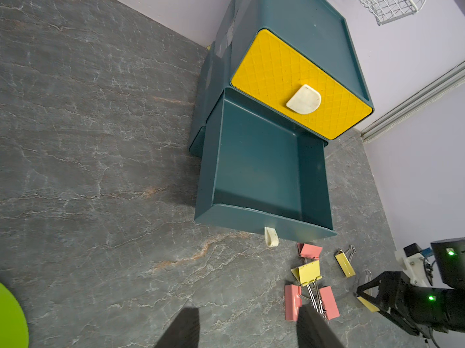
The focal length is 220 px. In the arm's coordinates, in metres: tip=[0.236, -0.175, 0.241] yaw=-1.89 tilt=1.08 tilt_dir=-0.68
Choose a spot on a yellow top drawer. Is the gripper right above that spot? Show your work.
Yellow top drawer: pixel (275, 70)
Spot straight below the gripper: (139, 320)
Offset right in the image ~ 0.057 m
Offset up in the image ~ 0.233 m
Image right, in the arm's axes = (cos(yaw), sin(yaw)) = (cos(-1.89), sin(-1.89)) = (-0.314, -0.949)
Image up, in the arm's axes = (-sin(yaw), cos(yaw)) = (0.949, -0.314)
Move = offset right * image right + offset up * image up = 0.057 * (-0.314, -0.949) + 0.233 * (0.949, -0.314) = (0.203, -0.127) m
New position = tip + move = (0.236, -0.175) + (0.203, -0.127) = (0.439, -0.302) m
Length of the move = sqrt(0.203**2 + (-0.127)**2) = 0.239 m
Lined up (within 0.02 m)? 0.239 >= 0.02, so no
